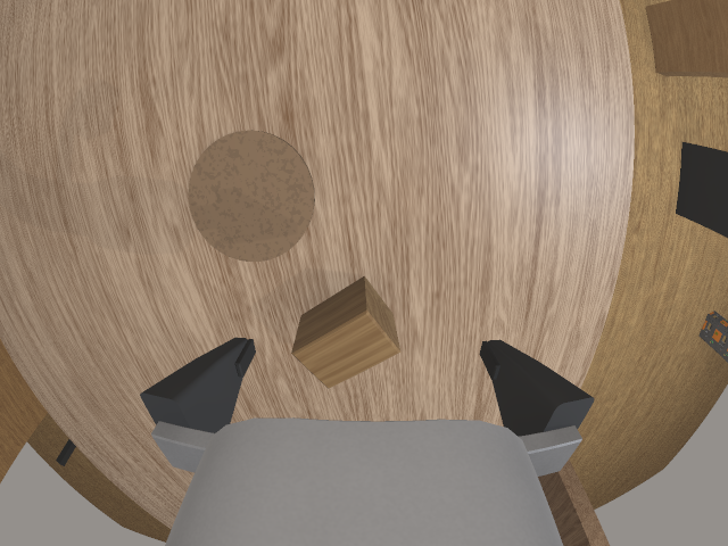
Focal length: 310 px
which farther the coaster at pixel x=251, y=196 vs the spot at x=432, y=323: the spot at x=432, y=323
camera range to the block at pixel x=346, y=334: 182 mm
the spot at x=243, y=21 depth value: 142 mm
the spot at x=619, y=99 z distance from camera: 161 mm
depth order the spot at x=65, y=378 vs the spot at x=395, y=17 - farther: the spot at x=65, y=378
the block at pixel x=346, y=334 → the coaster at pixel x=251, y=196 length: 107 mm
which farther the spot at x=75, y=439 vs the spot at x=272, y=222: the spot at x=75, y=439
